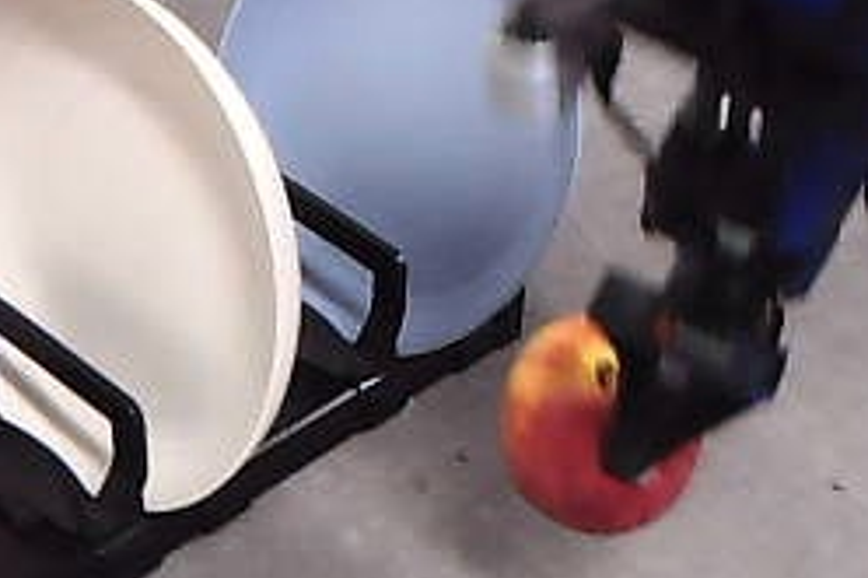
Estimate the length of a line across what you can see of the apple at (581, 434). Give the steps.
Actual size ≈ 7.8 cm
Opposite edges: (517, 361), (654, 517)
Size in the image = √((654 − 517)² + (517 − 361)²) = 208 px
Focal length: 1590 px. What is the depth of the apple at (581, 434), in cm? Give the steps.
Distance = focal length × actual size ÷ size in the image = 1590 × 7.8 ÷ 208 = 59.6 cm
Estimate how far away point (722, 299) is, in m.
0.50
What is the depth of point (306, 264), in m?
0.71
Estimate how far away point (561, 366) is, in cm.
57.0
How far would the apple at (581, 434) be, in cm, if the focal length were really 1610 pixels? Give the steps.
Distance = focal length × actual size ÷ size in the image = 1610 × 7.8 ÷ 208 = 60.4 cm
